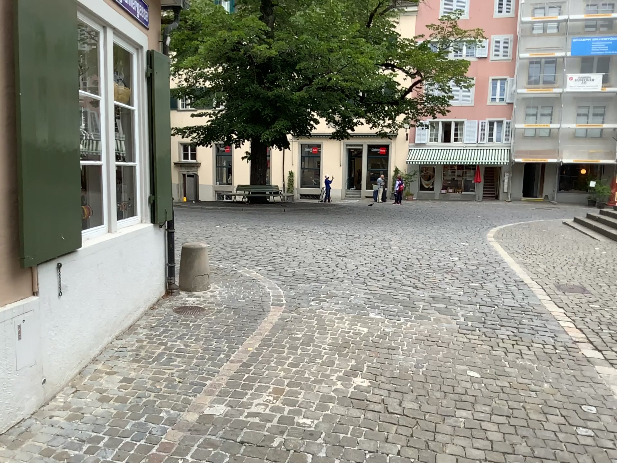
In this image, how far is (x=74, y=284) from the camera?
3.16m

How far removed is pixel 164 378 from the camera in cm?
330

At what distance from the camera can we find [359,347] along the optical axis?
4.16 m

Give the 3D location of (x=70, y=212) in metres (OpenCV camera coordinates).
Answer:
(-1.39, -0.12, 3.04)

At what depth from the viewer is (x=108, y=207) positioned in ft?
12.9

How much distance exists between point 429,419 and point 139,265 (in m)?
2.66

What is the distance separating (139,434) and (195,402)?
17.0 inches

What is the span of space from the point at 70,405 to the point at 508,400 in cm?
267

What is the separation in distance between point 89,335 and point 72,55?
174 centimetres

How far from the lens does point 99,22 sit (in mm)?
3488

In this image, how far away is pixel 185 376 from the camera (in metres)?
3.37

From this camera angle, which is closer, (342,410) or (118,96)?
(342,410)

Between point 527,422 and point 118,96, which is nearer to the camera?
point 527,422

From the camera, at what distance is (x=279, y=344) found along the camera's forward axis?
13.4ft

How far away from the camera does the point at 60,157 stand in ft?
9.34

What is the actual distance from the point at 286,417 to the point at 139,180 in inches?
99.9

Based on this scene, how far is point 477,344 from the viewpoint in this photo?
4.38 metres

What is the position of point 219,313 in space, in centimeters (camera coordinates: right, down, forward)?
(-78, 75, 473)

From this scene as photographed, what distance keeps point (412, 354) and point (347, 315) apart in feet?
3.30

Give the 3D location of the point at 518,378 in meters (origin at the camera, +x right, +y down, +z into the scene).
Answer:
(1.55, 1.06, 3.70)
